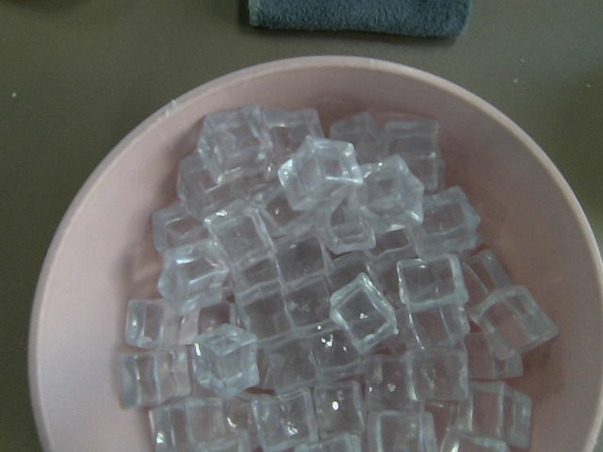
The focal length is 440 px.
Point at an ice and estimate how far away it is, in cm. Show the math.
Position in the image: (361, 310)
Edge pixels: (342, 288), (382, 339)
Size in the image = √((382 − 342)² + (339 − 288)²) = 65 px
True size ≈ 2.9 cm
Distance = focal length × true size / size in the image = 440 × 2.9 / 65 = 19.6 cm
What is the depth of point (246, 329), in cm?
19.6
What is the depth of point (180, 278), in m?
0.188
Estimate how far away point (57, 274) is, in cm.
14.8
